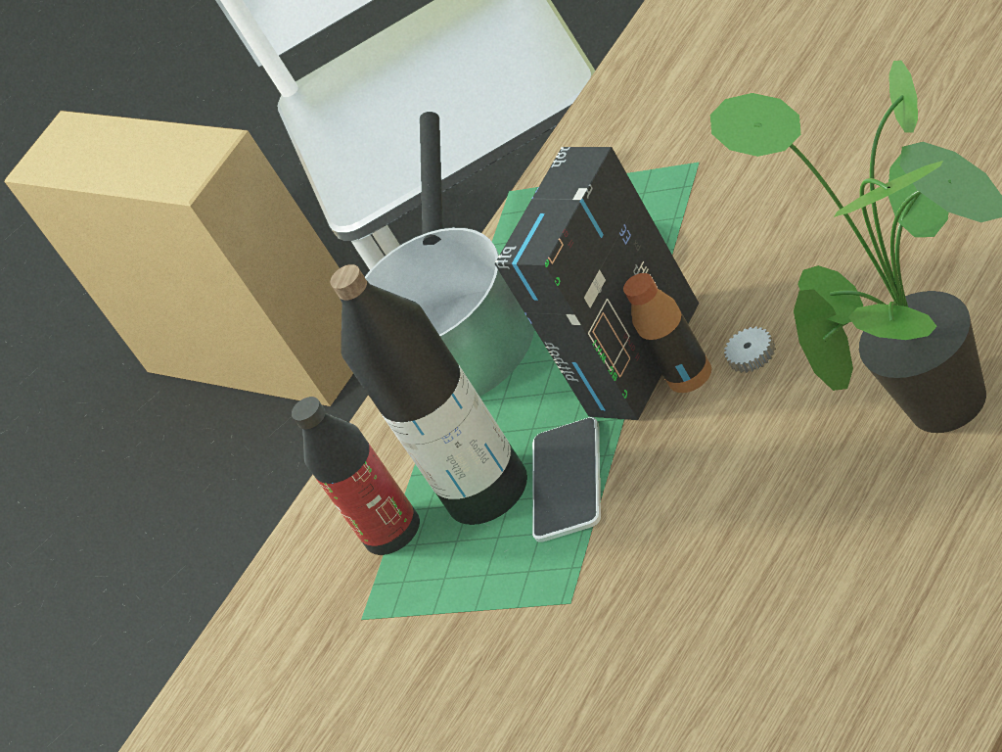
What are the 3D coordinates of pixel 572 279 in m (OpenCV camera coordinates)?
(0.068, -0.091, 2.752)

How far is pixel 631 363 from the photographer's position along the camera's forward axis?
2.840 metres

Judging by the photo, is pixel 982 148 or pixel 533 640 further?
pixel 982 148

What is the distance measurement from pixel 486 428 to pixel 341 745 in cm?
33.4

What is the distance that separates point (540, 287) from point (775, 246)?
12.39 inches

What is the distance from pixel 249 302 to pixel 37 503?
582mm

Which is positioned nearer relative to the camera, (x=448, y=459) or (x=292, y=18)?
(x=448, y=459)

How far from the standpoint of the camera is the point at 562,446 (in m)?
2.865

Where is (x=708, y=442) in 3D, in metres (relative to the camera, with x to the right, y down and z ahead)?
(0.199, 0.063, 2.792)

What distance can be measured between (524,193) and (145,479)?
5.545 feet

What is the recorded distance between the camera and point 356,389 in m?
4.641

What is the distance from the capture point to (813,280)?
262.4cm

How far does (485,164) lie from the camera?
13.579 feet

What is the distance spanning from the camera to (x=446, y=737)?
105.37 inches

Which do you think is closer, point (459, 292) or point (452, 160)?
point (459, 292)

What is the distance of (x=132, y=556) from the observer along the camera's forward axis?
15.088 feet

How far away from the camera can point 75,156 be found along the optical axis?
457.3 cm

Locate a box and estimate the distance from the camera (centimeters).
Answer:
[588,276], 277.3 centimeters
